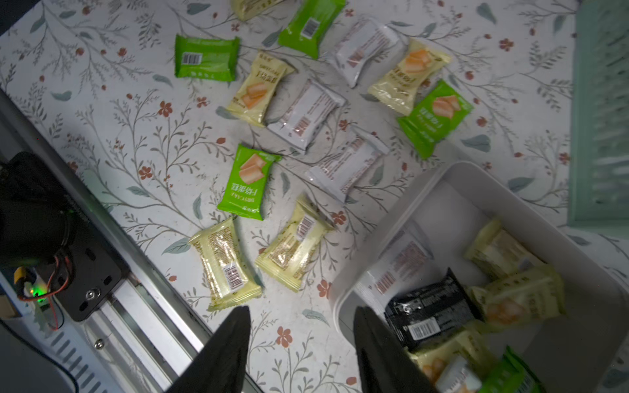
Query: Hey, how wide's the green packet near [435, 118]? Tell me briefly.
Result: 4.6 cm wide.
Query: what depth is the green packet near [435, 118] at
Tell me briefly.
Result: Roughly 25.1 cm from the viewpoint.
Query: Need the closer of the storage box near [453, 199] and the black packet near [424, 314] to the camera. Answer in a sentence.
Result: The nearer one is the black packet.
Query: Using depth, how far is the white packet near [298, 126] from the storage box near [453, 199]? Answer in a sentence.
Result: It comes to 19.3 cm.
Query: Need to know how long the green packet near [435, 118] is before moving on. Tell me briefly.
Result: close to 7.7 cm
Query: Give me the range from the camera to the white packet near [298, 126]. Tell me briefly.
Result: About 25.5 cm.
